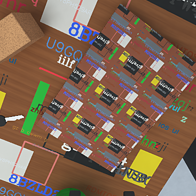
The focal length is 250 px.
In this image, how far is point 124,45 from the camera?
1.184 feet

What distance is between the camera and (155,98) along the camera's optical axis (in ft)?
1.265

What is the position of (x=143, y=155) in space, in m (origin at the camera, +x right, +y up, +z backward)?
(0.079, -0.100, -0.434)

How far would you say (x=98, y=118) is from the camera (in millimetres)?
398

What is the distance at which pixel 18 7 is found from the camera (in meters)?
0.360

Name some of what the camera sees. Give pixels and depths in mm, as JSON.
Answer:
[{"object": "book", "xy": [118, 90], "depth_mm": 383}, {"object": "box", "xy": [5, 39], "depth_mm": 296}, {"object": "key", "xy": [4, 119], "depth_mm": 412}]

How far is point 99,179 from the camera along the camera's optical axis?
0.450 meters

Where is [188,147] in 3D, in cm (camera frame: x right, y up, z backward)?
(15.5, -8.4, -42.7)

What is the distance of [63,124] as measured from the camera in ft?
1.317

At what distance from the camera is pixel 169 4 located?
35.6 cm

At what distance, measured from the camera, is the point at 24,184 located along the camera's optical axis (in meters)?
0.455

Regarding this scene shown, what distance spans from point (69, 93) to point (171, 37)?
0.173 m
